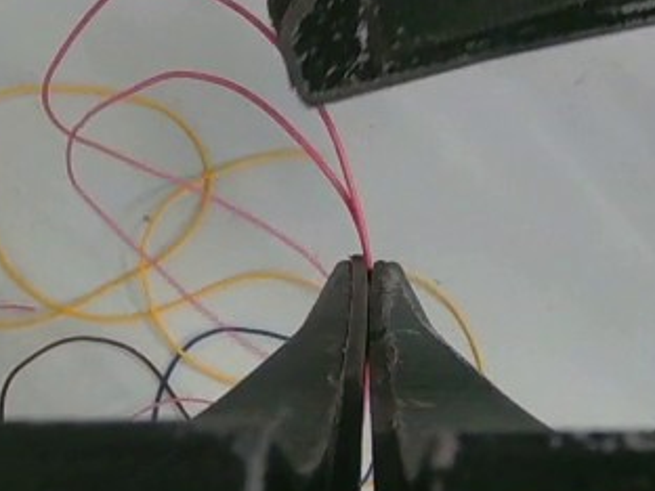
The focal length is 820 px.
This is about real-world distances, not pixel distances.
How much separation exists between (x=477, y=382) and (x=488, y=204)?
1.160 feet

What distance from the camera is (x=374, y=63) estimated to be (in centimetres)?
12.4

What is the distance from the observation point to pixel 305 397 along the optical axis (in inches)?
3.52

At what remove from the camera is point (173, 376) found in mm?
363

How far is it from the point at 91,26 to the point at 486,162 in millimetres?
216

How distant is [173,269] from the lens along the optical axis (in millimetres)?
376

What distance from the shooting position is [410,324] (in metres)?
0.11

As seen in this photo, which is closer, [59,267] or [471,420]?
[471,420]

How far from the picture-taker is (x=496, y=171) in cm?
44.5

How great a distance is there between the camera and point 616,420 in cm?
42.5

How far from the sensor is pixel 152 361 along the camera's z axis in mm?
363

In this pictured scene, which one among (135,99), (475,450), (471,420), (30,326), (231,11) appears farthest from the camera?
(231,11)

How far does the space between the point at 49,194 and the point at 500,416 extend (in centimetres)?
32.3

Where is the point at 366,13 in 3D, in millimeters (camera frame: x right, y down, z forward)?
(6, -35, 121)

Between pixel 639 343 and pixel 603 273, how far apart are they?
0.137ft

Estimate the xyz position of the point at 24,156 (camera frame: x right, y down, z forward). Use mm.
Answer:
(-134, -40, 370)

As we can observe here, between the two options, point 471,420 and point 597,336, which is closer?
point 471,420

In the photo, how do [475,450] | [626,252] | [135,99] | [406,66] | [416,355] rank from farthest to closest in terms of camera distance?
1. [626,252]
2. [135,99]
3. [406,66]
4. [416,355]
5. [475,450]

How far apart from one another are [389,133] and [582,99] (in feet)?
0.43

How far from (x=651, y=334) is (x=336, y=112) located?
212 mm

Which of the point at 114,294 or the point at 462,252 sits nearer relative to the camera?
the point at 114,294

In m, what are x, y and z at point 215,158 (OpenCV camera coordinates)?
(-0.054, -0.042, 0.397)

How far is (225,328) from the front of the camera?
0.38 metres
